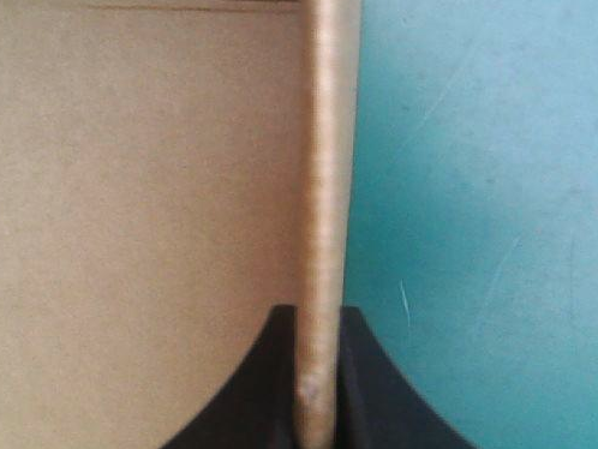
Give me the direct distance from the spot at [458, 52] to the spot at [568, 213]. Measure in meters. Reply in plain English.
Around 0.055 m, point to point.
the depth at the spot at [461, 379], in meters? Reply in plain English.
Its depth is about 0.181 m.
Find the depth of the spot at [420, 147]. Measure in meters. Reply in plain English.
Roughly 0.167 m from the viewpoint.
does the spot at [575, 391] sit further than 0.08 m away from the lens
yes
